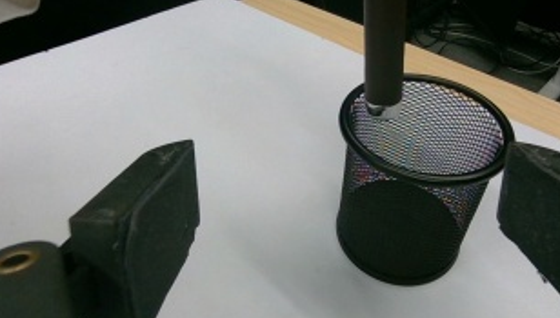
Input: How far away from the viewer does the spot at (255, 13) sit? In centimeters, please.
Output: 52.3
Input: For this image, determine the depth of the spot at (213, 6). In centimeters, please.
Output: 54.3
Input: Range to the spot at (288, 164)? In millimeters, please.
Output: 319
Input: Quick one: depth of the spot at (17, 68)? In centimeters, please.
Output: 43.3
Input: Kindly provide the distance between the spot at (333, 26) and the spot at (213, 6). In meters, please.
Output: 0.168
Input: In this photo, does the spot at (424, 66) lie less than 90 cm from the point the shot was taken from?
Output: Yes.
